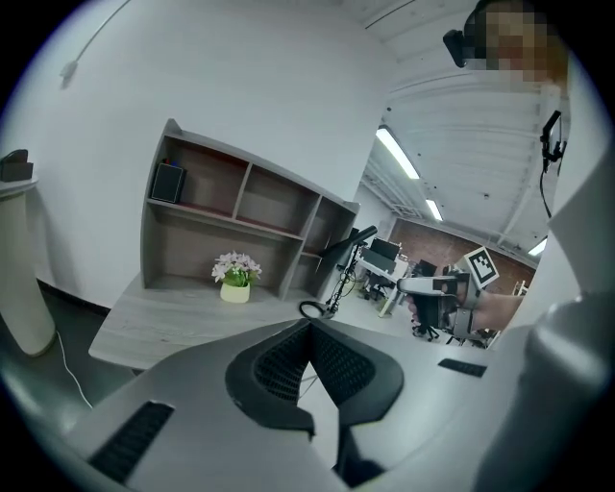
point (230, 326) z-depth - 43.9 cm
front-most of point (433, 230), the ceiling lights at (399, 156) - the ceiling lights at (399, 156)
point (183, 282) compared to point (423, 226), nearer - point (183, 282)
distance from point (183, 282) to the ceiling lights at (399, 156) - 261.6 cm
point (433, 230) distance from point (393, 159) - 303.1 cm
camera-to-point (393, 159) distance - 237.9 cm
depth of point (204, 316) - 42.1 cm
